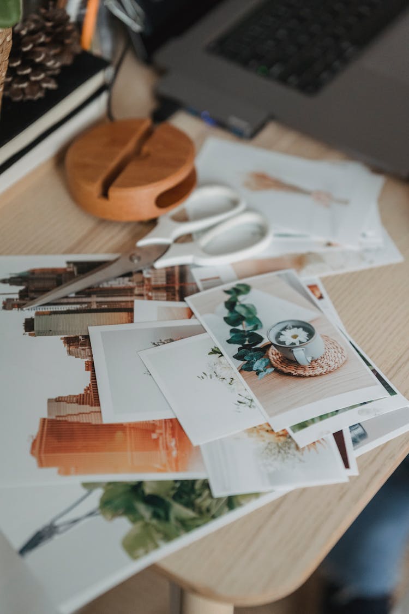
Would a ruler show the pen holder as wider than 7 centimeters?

yes

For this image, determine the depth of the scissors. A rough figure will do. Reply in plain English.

The scissors sits about 68 centimeters away.

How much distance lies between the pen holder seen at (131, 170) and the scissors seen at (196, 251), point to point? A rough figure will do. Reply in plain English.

Roughly 8 centimeters.

